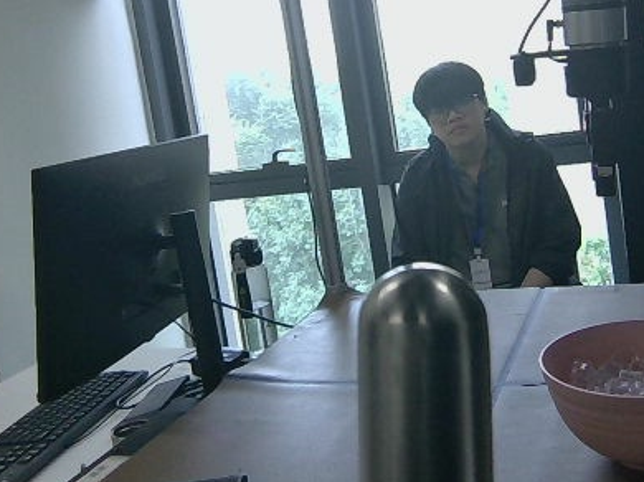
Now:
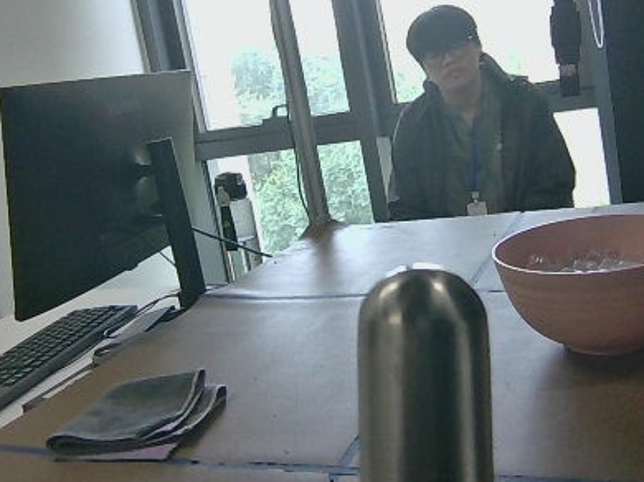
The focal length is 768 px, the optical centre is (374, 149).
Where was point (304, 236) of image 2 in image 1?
[321, 306]
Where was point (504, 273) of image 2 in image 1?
[552, 386]
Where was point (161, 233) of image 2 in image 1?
[178, 304]
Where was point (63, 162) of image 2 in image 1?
[89, 240]
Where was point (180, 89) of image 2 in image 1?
[201, 156]
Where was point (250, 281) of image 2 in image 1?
[272, 359]
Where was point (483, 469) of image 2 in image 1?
on the gripper
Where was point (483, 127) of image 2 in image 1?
[489, 184]
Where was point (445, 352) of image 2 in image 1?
moved
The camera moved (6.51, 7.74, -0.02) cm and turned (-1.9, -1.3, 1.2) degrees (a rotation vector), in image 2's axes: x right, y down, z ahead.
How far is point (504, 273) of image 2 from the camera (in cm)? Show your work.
Match in image 1: (552, 386)
Lens distortion: small
Corrected for the turn = (552, 386) rotated by (1.9, 1.3, -1.2) degrees = (573, 356)
Disparity in y = 356 − 273 = 83 px
Pixels from centre = 356 − 149 = 207 px
Depth = (focal length × move down − pixels from centre × move ahead) / disparity = (768 × 7.74 − 207 × (-0.02)) / 83 = (5944.32 − (-4.14)) / 83 = 5948.46 / 83 = 71.7 cm
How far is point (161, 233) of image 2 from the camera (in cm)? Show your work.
Match in image 1: (178, 304)
Lens distortion: small
Corrected for the turn = (178, 304) rotated by (1.9, 1.3, -1.2) degrees = (201, 281)
Disparity in y = 281 − 233 = 48 px
Pixels from centre = 281 − 149 = 132 px
Depth = (focal length × move down − pixels from centre × move ahead) / disparity = (768 × 7.74 − 132 × (-0.02)) / 48 = (5944.32 − (-2.64)) / 48 = 5946.96 / 48 = 123.9 cm
